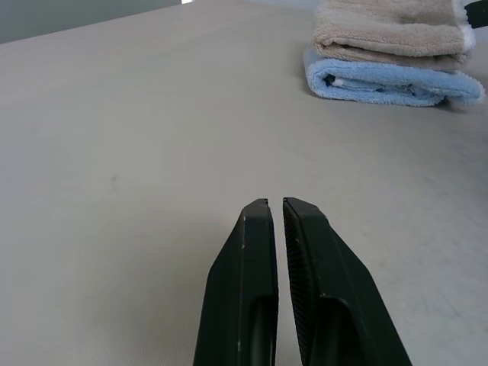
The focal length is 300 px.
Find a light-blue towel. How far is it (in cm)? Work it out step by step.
Location: (334, 79)
Edge pixels: (305, 70), (482, 99)
Size in the image = √((482 - 305)² + (99 - 70)²) = 179 px
Actual size ≈ 17.2 cm
Distance from the camera = focal length × actual size / size in the image = 300 × 17.2 / 179 = 28.8 cm
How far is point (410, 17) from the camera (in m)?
0.337
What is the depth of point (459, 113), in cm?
31.0
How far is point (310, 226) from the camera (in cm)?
7.4
